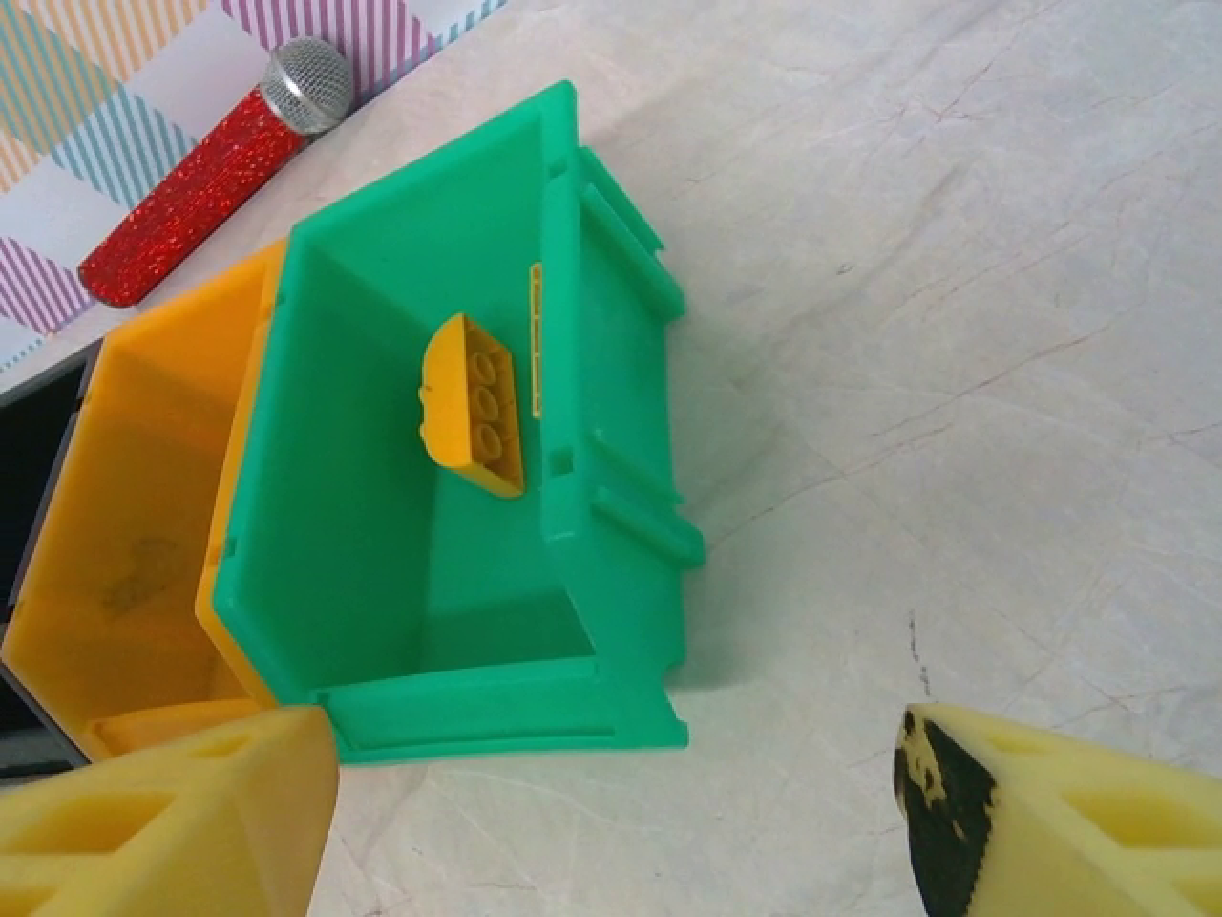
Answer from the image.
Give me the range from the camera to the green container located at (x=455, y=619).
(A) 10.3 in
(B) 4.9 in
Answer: A
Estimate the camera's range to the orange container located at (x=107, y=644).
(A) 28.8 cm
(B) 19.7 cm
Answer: A
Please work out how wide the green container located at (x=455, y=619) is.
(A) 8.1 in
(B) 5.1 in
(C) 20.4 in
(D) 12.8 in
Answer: B
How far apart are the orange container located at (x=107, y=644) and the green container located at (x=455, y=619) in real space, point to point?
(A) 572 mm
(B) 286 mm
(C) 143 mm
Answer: C
